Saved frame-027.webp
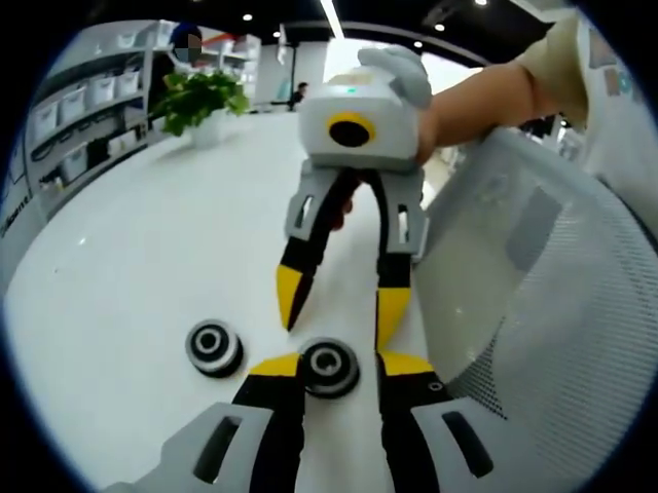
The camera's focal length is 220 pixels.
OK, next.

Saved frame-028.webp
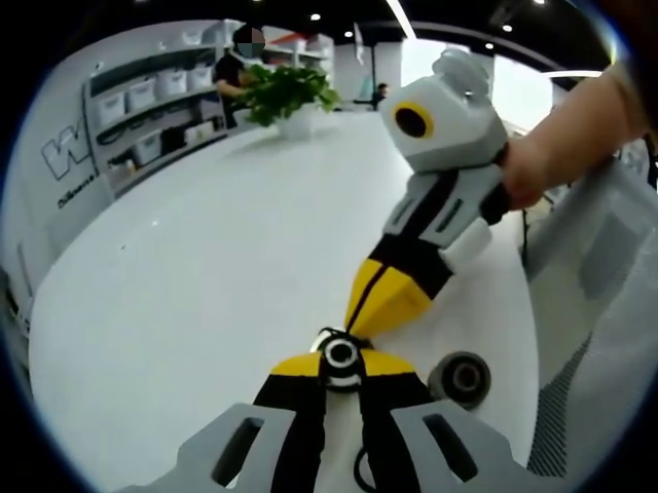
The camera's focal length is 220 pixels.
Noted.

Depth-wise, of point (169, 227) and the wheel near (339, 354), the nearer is the wheel near (339, 354).
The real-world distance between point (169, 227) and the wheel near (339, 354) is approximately 14 inches.
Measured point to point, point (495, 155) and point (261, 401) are 7 inches apart.
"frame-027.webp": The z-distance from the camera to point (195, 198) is 12 inches.
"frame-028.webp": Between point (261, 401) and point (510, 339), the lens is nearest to point (261, 401).
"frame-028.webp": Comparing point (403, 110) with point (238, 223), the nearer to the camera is point (403, 110).
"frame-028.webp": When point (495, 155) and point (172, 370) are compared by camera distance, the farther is point (172, 370).
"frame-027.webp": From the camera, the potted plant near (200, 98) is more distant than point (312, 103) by 14 inches.
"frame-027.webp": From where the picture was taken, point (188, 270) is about 8 inches away.
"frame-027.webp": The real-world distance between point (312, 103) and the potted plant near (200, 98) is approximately 27 inches.
